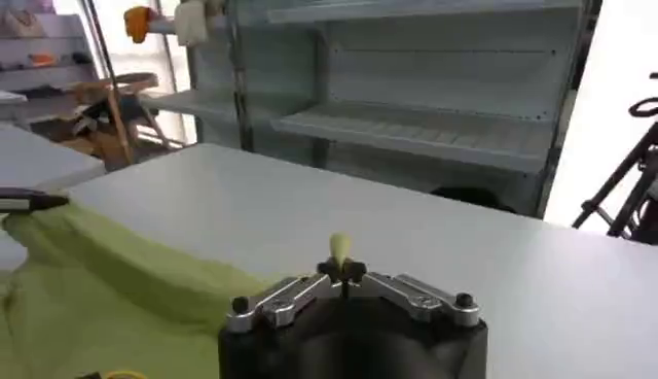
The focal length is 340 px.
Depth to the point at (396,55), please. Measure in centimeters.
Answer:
Maybe 128.2 centimeters.
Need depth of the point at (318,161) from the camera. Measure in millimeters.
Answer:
That's 1600 millimeters.
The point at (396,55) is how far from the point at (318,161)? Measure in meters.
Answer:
It's about 0.575 meters.
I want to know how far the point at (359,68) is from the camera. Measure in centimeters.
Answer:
About 138.7 centimeters from the camera.
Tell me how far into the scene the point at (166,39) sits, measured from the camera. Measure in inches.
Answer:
Approximately 96.8 inches.
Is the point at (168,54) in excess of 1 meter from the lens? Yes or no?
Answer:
yes
